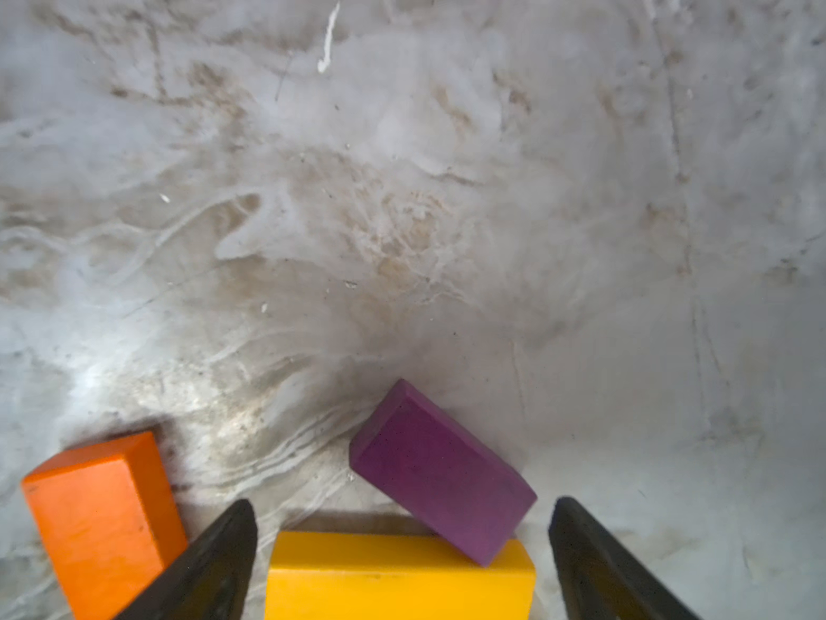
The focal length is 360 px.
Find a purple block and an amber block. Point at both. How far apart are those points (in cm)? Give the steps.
Purple block: pixel (440, 471), depth ≈ 11.2 cm
Amber block: pixel (401, 582), depth ≈ 11.7 cm
Offset in the image plane ≈ 3.8 cm
Depth offset = 11.7 - 11.2 = 0.5 cm
Total distance = √(offset in the image plane² + depth offset²) = √(3.8² + 0.5²) = 3.8 cm
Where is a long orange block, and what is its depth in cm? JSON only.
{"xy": [102, 521], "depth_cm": 10.1}
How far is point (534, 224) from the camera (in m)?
0.12
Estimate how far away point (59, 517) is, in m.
0.10
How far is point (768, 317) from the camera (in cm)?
13.7
